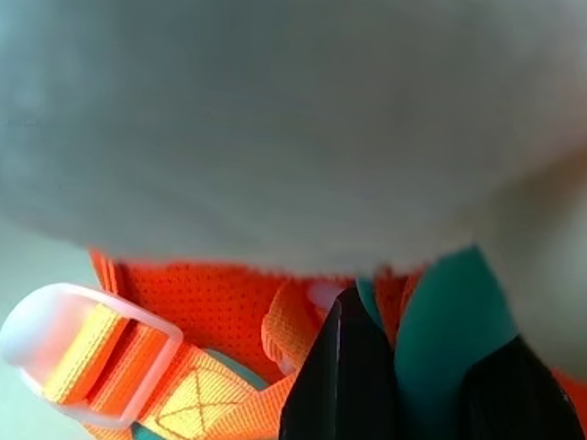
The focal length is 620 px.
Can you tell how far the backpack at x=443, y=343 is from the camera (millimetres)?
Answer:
83
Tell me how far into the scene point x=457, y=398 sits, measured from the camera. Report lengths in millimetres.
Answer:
88
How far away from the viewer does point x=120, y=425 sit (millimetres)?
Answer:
150
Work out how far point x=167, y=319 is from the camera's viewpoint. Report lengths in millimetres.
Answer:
155
